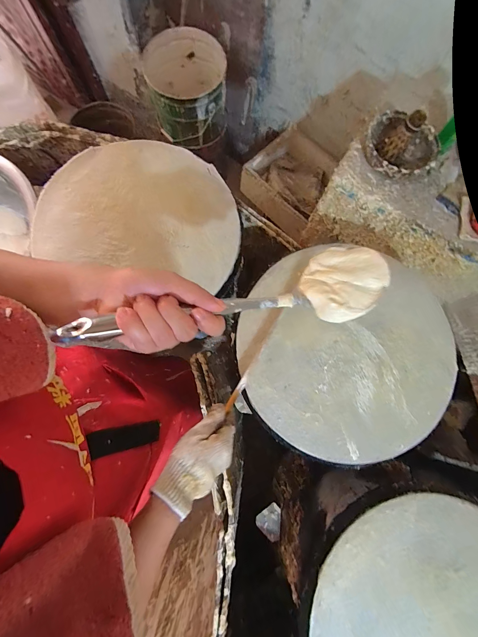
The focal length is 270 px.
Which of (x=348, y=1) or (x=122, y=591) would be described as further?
(x=348, y=1)

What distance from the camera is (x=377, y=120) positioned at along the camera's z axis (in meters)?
0.560

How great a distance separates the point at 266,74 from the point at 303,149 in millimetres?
339

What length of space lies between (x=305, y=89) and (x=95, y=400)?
1.406 m

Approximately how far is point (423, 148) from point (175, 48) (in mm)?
1034

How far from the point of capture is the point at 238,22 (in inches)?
40.29

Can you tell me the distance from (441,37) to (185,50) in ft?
2.873

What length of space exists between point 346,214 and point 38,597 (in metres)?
0.732

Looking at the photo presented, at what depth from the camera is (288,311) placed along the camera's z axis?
0.489 m

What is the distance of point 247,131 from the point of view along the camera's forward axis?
1.428 meters

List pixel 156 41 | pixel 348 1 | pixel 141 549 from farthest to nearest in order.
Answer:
1. pixel 156 41
2. pixel 348 1
3. pixel 141 549

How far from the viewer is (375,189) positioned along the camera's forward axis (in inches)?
22.23

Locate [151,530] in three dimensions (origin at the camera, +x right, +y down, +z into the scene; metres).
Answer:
(-0.105, 0.253, 0.325)

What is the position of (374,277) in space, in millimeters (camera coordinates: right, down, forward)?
(154, -46, 311)

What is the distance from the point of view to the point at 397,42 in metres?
0.881

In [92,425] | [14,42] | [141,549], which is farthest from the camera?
[14,42]

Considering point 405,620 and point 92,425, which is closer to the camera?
point 92,425

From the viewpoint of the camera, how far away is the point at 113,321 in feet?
0.731

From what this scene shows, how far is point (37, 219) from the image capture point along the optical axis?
1.682 ft

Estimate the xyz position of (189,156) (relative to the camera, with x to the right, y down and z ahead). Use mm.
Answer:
(-100, -325, 547)

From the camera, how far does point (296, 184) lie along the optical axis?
138.7cm

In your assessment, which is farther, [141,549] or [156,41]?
[156,41]

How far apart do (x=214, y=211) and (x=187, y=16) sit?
1.091 meters
